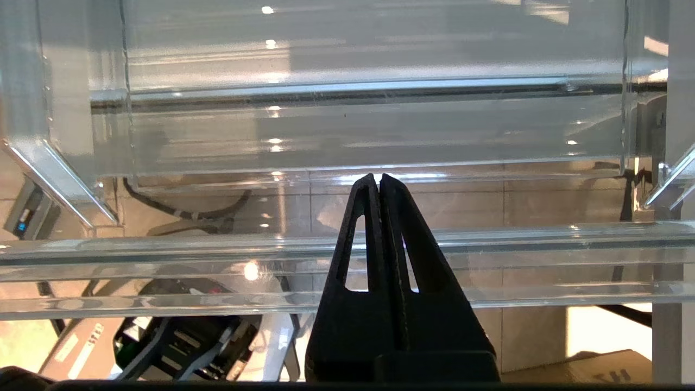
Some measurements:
what is distance of point (628, 339) to the camera
A) 58 cm B) 32 cm C) 196 cm D) 107 cm
D) 107 cm
Estimate the distance that separates point (596, 339) and point (628, 339).
A) 87 cm B) 19 cm C) 9 cm D) 41 cm
C) 9 cm
Where along the depth axis is point (596, 339), counting from the camera?
A) 108 cm B) 56 cm
A) 108 cm
